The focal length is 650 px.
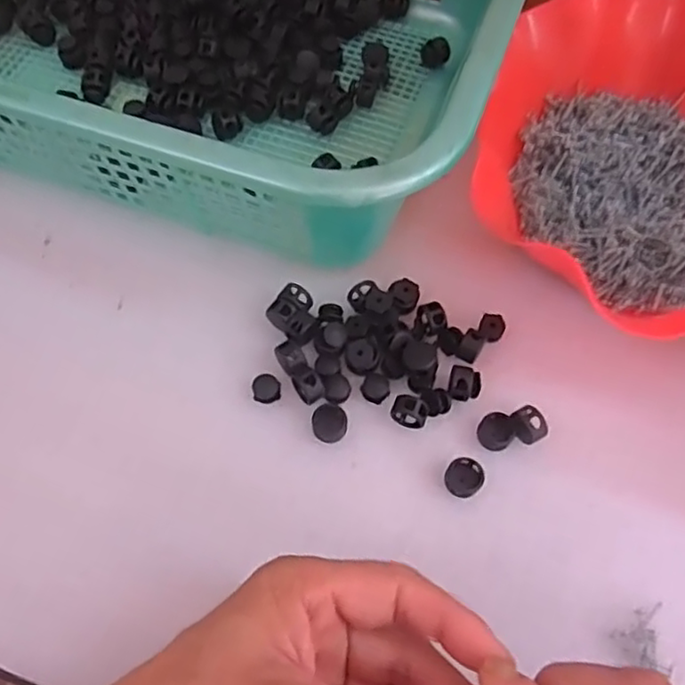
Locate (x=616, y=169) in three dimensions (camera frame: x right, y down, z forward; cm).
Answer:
(15.2, -9.6, 36.3)

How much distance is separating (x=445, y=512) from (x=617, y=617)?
3.27 inches

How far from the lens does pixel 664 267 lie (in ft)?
1.116

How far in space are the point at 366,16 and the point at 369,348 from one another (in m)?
0.259

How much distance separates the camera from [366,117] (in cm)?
41.5

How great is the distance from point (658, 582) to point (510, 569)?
0.209ft

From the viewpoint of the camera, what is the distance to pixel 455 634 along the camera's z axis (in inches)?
8.41

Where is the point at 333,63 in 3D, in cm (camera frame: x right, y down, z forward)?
(-0.6, -18.3, 42.9)

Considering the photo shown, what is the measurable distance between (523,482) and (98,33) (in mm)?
377

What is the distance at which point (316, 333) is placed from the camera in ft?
1.077

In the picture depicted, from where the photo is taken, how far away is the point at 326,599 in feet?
0.726

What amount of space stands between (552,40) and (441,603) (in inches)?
12.73

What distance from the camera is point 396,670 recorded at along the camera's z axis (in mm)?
229

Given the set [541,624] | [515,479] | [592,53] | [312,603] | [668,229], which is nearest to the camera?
[312,603]

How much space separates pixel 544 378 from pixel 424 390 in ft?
0.207

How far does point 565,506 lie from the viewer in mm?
301

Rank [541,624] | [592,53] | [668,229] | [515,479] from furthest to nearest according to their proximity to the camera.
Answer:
[592,53]
[668,229]
[515,479]
[541,624]

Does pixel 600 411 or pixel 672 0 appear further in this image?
pixel 672 0

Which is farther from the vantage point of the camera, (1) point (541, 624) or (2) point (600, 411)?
(2) point (600, 411)

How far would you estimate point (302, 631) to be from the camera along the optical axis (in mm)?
213

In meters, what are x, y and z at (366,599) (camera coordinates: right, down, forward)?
(0.008, 0.087, 0.223)

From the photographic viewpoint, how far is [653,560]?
0.948ft
